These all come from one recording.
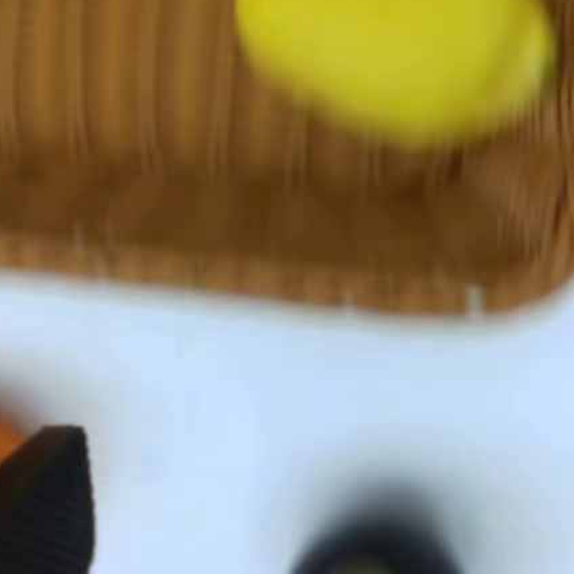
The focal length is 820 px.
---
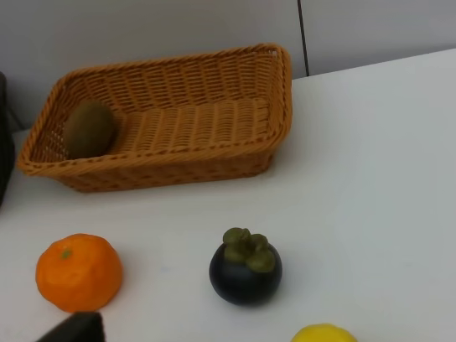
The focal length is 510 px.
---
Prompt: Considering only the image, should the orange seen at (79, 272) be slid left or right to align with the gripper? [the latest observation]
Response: right

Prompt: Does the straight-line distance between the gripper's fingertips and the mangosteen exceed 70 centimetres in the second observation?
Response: no

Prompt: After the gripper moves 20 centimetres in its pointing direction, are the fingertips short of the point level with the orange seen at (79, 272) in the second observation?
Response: yes

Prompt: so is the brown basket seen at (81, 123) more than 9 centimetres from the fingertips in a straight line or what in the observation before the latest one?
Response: yes

